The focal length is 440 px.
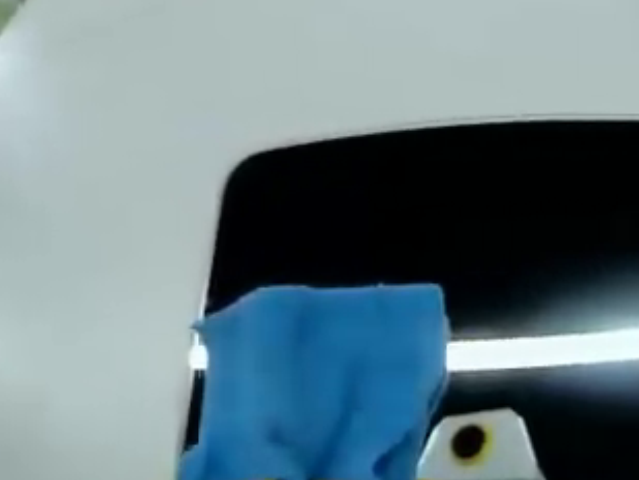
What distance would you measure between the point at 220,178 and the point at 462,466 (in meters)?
0.16

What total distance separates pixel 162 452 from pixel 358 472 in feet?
0.31

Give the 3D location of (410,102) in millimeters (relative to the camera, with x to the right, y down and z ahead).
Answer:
(41, -61, 185)

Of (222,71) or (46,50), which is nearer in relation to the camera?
(222,71)

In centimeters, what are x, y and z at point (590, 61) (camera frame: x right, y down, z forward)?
(12.8, -8.6, 16.4)

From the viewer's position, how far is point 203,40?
270 millimetres

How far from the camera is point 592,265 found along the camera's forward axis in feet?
0.41

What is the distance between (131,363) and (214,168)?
101 millimetres

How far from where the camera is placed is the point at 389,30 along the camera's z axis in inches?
8.32

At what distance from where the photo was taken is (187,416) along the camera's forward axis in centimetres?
15.3

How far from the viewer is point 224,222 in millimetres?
184

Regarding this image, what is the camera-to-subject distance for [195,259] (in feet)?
0.61

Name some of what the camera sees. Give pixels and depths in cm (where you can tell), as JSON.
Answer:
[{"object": "blue cleaning cloth", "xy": [321, 390], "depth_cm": 10.8}, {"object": "white table", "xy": [106, 156], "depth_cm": 25.0}, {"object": "mirror", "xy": [557, 230]}]

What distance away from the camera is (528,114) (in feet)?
0.52

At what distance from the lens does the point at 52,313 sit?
20.8 centimetres

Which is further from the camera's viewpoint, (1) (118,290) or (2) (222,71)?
(2) (222,71)

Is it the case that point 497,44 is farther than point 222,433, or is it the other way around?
point 497,44

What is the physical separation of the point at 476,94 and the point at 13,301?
11.34 inches
